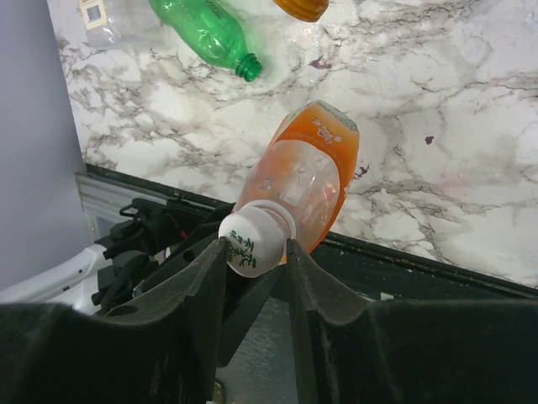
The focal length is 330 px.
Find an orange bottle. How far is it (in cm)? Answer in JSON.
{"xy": [292, 197], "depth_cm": 17.9}
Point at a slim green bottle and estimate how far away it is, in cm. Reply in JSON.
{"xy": [206, 27], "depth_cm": 37.1}
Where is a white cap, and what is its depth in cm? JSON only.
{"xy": [255, 236], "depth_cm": 14.6}
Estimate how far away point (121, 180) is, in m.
0.656
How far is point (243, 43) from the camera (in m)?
0.387
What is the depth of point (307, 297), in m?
0.083
